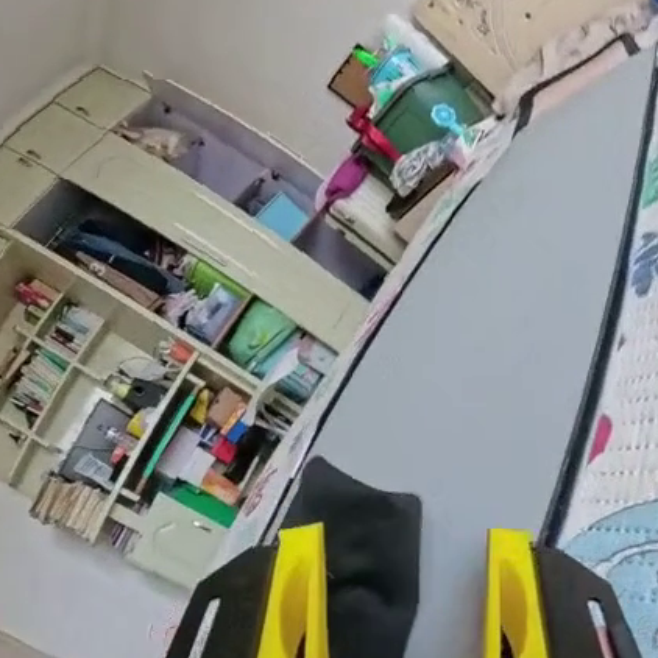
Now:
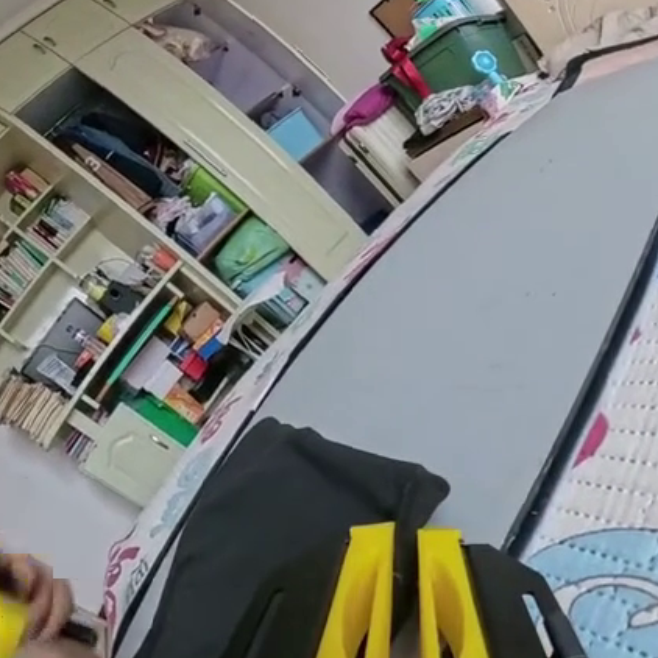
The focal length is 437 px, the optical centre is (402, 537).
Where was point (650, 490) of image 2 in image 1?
[657, 467]
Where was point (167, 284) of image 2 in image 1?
[187, 375]
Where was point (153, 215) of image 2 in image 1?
[163, 312]
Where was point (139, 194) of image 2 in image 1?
[146, 292]
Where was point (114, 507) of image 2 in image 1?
[166, 592]
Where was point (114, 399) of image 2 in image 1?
[152, 490]
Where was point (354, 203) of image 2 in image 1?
[350, 273]
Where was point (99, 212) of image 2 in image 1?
[111, 315]
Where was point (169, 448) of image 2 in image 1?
[211, 531]
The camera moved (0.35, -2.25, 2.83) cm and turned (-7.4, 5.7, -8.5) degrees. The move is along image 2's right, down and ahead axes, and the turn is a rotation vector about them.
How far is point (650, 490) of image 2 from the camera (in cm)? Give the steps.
Match in image 1: (657, 467)
Lens distortion: too large to triangulate
Depth ~ 17.6 cm
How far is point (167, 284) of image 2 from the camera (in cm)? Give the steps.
Match in image 1: (187, 375)
Lens distortion: too large to triangulate
Depth ~ 233.1 cm
